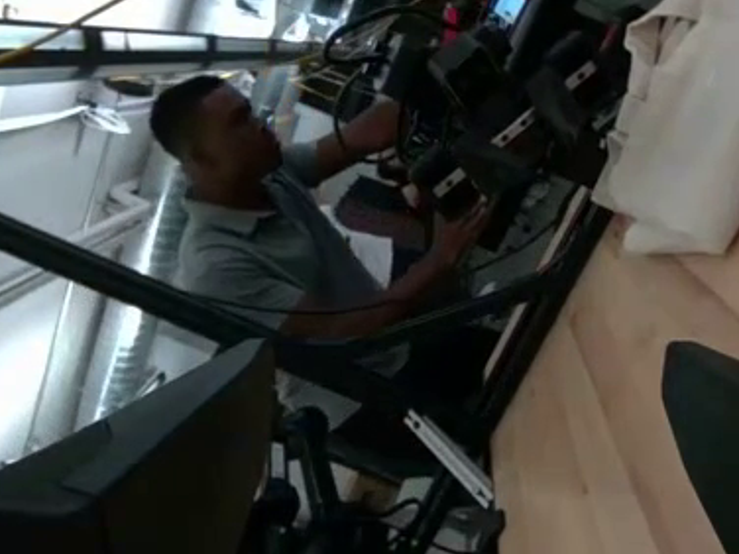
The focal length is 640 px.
> Which is closer to the camera if you compare the spot at (712, 547) and the spot at (242, 476)?
The spot at (242, 476)
> The spot at (69, 48): more than 500cm from the lens or not? True or false?
False
> Where along the depth axis is the spot at (551, 109), counting from the camera, in centimeters?
52.4cm
> the depth at the spot at (439, 505), in centimeters?
85.9cm
> What's the depth to the spot at (531, 116), in centimeters?
54.3cm
> How far is the spot at (69, 48) to the spot at (655, 370), in centimeters?
222.2cm
> From this vantage point, how far off is the spot at (655, 370), in centimeters?
47.5cm
